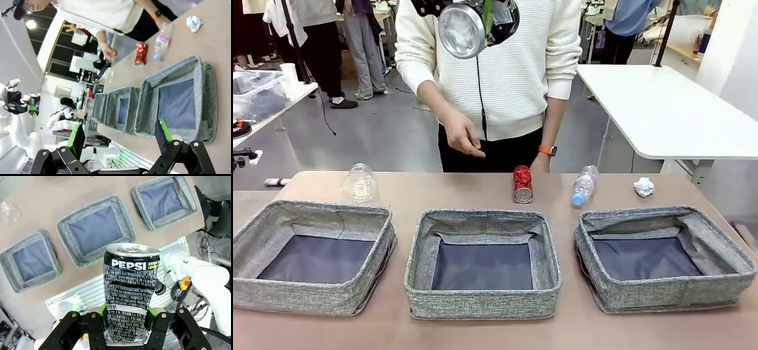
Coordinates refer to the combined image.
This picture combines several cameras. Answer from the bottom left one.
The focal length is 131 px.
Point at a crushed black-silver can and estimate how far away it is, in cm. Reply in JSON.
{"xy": [131, 285], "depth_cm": 10.3}
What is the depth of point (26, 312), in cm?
156.2
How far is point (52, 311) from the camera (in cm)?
79.4
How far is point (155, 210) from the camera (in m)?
0.583
